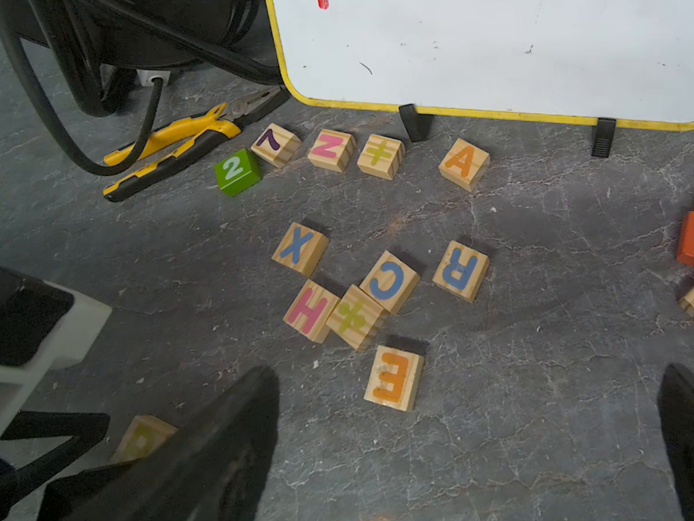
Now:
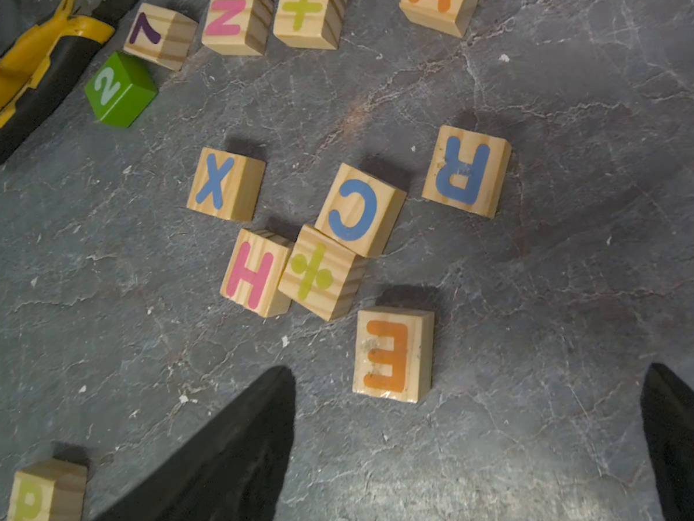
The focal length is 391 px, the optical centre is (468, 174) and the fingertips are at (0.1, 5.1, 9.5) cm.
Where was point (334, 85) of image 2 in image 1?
[386, 201]
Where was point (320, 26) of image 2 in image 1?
[388, 166]
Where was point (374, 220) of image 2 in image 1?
[400, 290]
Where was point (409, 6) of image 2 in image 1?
[444, 168]
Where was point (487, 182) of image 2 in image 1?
[473, 279]
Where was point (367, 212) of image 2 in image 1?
[396, 283]
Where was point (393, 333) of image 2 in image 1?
[398, 363]
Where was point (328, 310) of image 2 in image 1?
[358, 342]
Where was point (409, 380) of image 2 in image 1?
[404, 395]
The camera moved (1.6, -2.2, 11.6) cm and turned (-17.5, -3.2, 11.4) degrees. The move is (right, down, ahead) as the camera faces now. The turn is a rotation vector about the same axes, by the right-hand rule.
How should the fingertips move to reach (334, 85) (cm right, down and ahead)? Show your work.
Match in image 1: (386, 201)
Lens distortion: small
Without the rotation = (386, 201) rotated by (17.5, 3.2, -11.4) degrees = (402, 95)
Disparity in x = 402 - 334 = 68 px
Pixels from centre = 402 - 468 = -66 px
Depth = (focal length * move right - pixels from centre * move ahead) / disparity = (391 * 1.6 - (-66) * 11.6) / 68 = (625.6 - (-765.6)) / 68 = 1391.2 / 68 = 20.5 cm
Right of the camera ~ -7.0 cm
Down from the camera ~ -4.3 cm
Offset = (right, down, depth) - fingertips = (-7.0, -4.3, 20.5) - (0.1, 5.1, 9.5) = (-7.1, -9.4, 11.0) cm
Is that point where the fingertips would close? no
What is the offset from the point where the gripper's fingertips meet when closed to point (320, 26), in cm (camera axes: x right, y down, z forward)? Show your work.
Match in image 1: (388, 166)
Lens distortion: small
Without the rotation = (388, 166) rotated by (17.5, 3.2, -11.4) degrees = (395, 58)
Disparity in x = 395 - 320 = 75 px
Pixels from centre = 395 - 468 = -73 px
Depth = (focal length * move right - pixels from centre * move ahead) / disparity = (391 * 1.6 - (-73) * 11.6) / 75 = (625.6 - (-846.8)) / 75 = 1472.4 / 75 = 19.6 cm
Right of the camera ~ -7.4 cm
Down from the camera ~ -6.9 cm
Offset = (right, down, depth) - fingertips = (-7.4, -6.9, 19.6) - (0.1, 5.1, 9.5) = (-7.5, -12.0, 10.1) cm
Is that point where the fingertips would close? no
